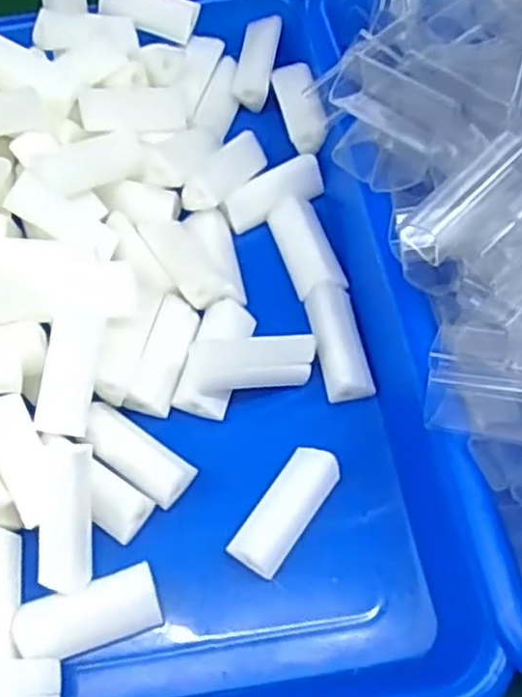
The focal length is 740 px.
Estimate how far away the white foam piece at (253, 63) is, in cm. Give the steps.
Opposite edges: (272, 15), (253, 111)
Physical size ≈ 4.8 cm
Size in the image = √((272 − 253)² + (111 − 15)²) = 98 px
Distance from the camera = focal length × physical size ÷ size in the image = 740 × 4.8 ÷ 98 = 36.2 cm
